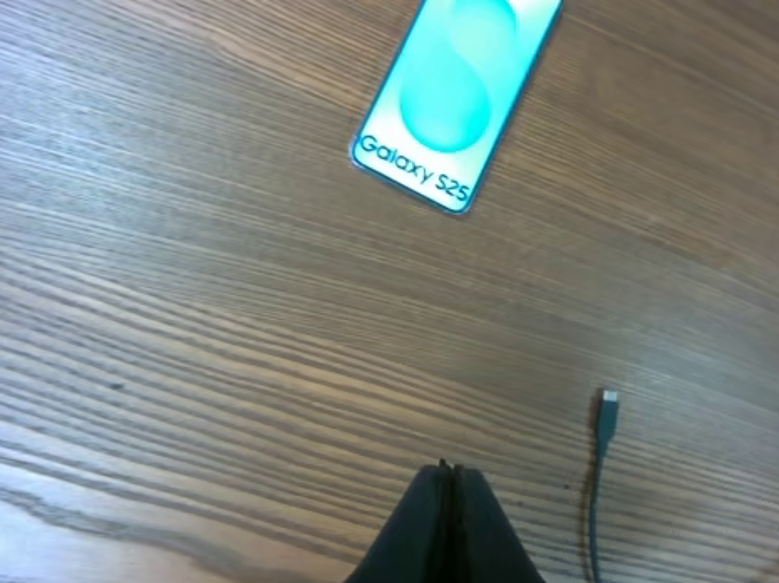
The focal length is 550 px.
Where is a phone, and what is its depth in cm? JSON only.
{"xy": [424, 144], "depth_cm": 28.9}
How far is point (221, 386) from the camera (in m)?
0.277
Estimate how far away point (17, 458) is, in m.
0.254
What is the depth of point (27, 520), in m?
0.257
